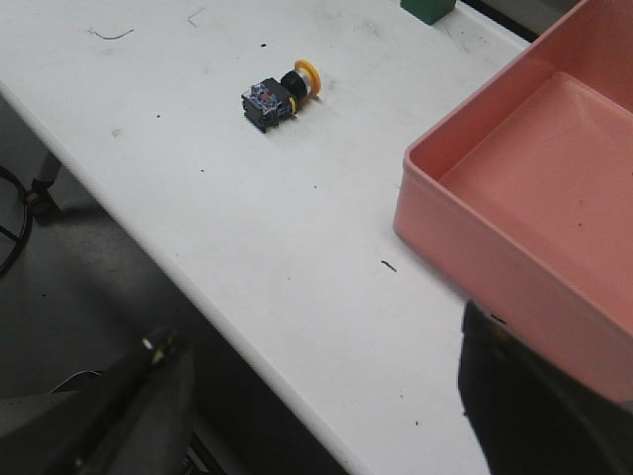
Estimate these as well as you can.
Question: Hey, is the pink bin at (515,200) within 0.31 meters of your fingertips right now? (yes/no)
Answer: no

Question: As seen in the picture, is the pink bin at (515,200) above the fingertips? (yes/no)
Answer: yes

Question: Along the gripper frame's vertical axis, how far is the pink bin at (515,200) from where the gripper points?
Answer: 0.066 meters down

